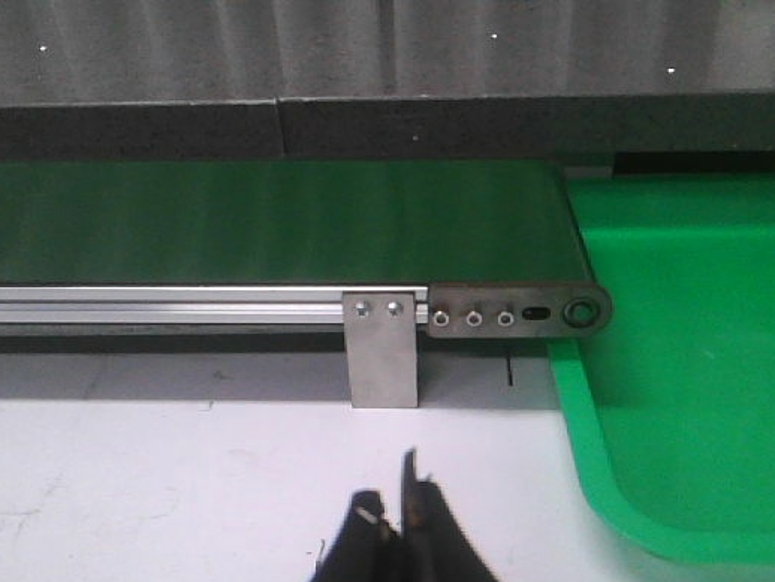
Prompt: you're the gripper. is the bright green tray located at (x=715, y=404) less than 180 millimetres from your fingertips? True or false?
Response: False.

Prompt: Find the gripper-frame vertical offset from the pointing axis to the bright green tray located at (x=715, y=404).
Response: Down: 85 millimetres.

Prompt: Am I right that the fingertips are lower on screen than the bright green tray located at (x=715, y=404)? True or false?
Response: True.

